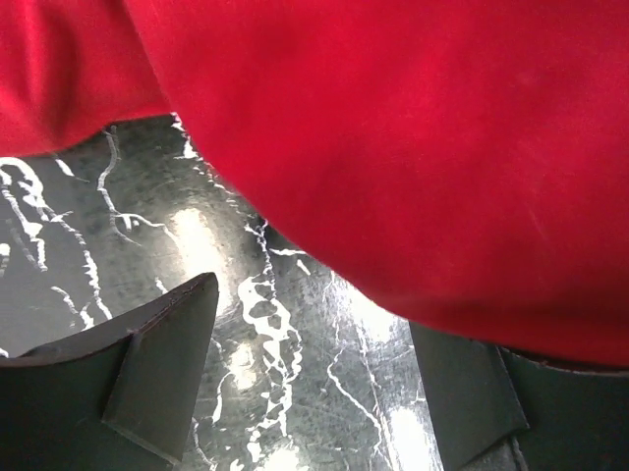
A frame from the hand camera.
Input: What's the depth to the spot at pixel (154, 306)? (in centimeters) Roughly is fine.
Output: 11 cm
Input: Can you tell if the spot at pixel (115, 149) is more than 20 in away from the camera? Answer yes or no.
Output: no
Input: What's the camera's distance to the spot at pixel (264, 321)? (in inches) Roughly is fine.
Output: 9 in
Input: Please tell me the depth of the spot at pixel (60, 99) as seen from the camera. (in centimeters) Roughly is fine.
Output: 18 cm
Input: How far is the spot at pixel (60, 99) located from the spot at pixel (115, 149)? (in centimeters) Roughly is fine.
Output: 3 cm
